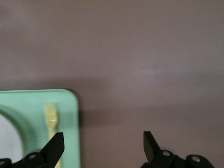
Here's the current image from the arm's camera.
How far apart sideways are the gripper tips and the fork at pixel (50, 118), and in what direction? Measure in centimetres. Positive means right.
-12.5
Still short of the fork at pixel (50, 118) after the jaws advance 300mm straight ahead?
No
